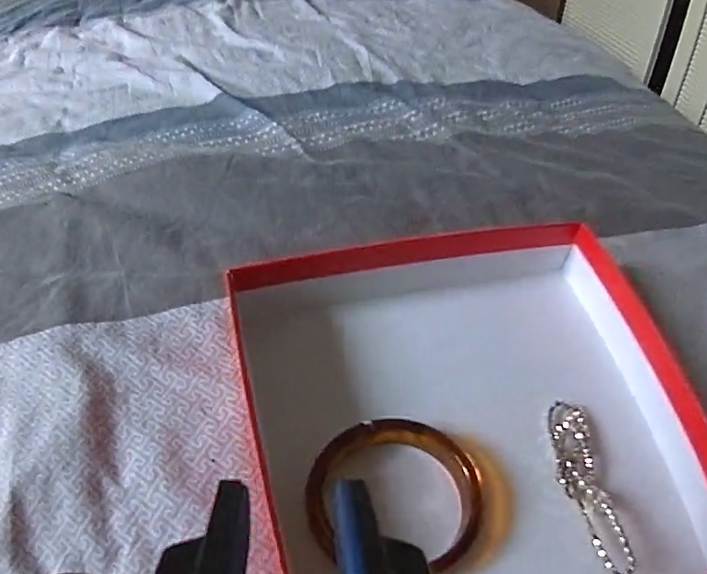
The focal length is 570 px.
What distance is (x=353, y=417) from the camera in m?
0.257

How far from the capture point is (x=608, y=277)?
0.965 feet

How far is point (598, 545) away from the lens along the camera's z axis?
220 mm

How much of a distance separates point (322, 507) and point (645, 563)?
15.6cm

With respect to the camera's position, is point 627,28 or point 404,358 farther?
point 627,28

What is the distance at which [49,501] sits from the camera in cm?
21.1

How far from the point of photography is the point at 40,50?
1.936 feet

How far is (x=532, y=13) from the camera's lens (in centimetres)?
78.5

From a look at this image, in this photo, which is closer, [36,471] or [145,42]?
[36,471]

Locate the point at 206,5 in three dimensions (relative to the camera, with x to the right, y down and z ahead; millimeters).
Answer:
(-191, -395, 692)

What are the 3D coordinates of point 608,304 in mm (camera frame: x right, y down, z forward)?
(145, 7, 297)

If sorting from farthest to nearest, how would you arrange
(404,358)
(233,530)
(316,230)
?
(316,230)
(404,358)
(233,530)

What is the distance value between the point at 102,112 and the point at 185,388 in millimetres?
329

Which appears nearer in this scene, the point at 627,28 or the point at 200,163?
the point at 200,163

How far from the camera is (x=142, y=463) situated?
23.1cm

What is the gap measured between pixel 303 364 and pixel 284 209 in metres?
0.128

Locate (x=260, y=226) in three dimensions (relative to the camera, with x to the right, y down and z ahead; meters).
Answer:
(-0.058, -0.039, 0.351)

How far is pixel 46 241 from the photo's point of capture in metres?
0.332

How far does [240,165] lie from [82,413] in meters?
0.222

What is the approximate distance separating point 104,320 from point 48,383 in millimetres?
48

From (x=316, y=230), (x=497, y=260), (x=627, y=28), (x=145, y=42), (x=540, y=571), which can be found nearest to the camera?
(x=540, y=571)

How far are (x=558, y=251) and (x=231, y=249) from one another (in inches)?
7.69

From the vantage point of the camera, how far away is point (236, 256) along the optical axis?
32.9 cm
